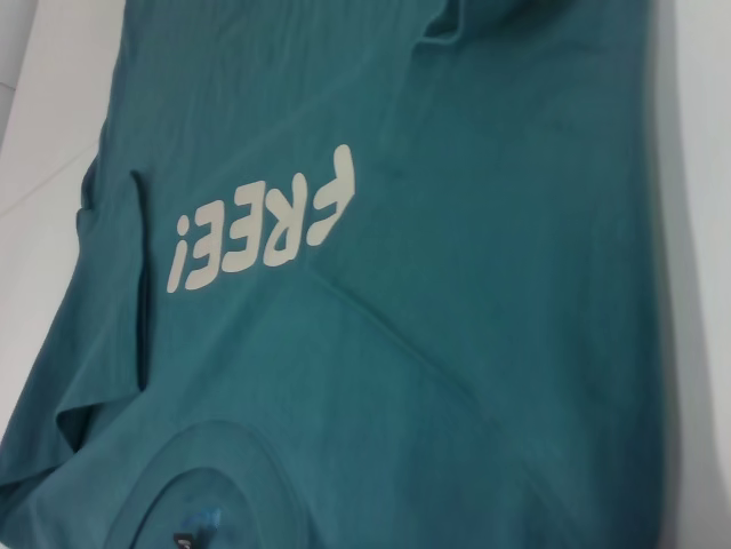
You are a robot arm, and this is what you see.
closest between pixel (607, 292) and pixel (209, 103): pixel (607, 292)
pixel (189, 388) camera distance: 38.8 cm
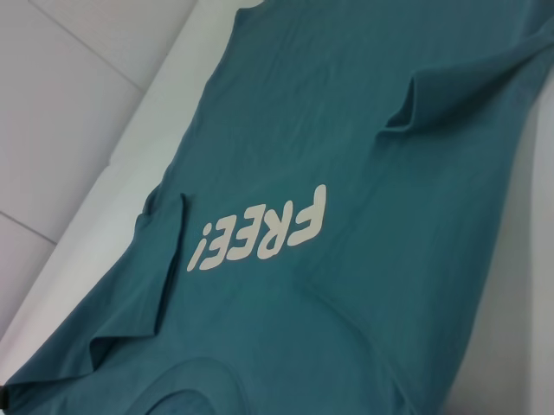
closest between pixel (219, 85) and pixel (469, 142): pixel (469, 142)
pixel (429, 219) camera distance: 30.3 cm
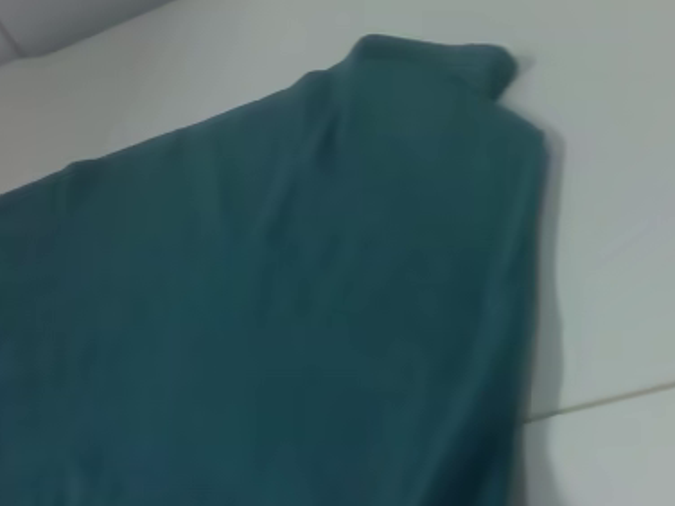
closest between pixel (546, 410) and pixel (313, 266): pixel (546, 410)
pixel (167, 374) camera distance: 54.5 cm
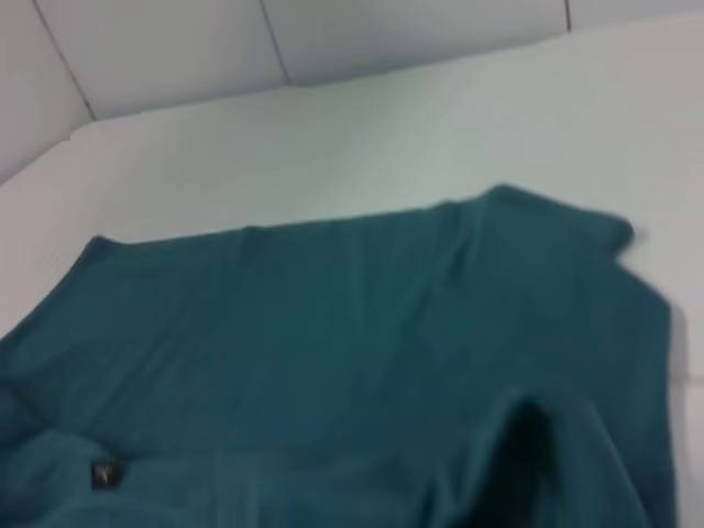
closest between pixel (251, 156) and pixel (661, 268): pixel (661, 268)
pixel (359, 138) camera distance: 75.0 cm
